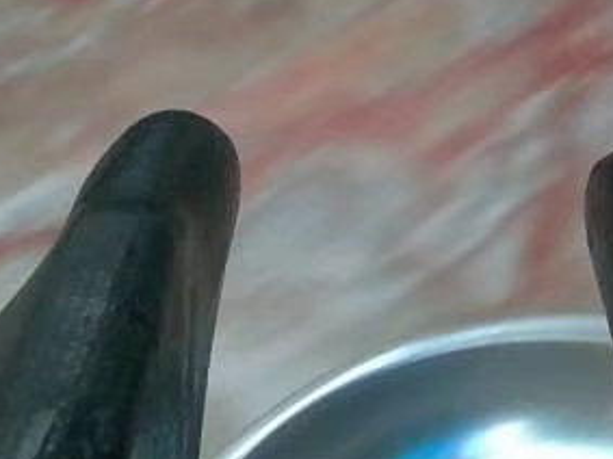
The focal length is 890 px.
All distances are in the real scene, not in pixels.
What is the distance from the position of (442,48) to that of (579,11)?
0.075 metres

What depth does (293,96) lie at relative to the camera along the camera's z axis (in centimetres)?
41.5

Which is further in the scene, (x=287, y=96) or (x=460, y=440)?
(x=287, y=96)

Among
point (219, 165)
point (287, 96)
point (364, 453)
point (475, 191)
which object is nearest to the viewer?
point (219, 165)

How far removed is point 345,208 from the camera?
341 mm

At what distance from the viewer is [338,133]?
38.4 cm

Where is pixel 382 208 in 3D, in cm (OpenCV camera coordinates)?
(2.9, -0.9, 33.6)

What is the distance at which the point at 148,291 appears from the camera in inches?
2.73

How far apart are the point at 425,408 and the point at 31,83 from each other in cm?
33.4

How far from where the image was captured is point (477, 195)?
332mm

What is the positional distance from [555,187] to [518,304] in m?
0.064

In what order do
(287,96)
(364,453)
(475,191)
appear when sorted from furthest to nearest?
(287,96), (475,191), (364,453)

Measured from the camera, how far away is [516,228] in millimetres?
314

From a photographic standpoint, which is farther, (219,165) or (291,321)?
(291,321)

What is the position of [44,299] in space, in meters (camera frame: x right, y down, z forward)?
(-0.020, 0.005, 0.067)

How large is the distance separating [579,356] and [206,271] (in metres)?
0.160

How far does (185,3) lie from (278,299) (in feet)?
0.925

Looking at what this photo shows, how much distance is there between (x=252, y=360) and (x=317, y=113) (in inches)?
5.78

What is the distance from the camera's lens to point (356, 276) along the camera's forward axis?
0.310 metres

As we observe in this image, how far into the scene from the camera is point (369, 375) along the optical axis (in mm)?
230

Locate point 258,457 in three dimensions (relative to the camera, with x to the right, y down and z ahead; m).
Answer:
(-0.011, 0.054, 0.220)

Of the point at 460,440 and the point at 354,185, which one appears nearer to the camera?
the point at 460,440

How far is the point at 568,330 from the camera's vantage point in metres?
0.230
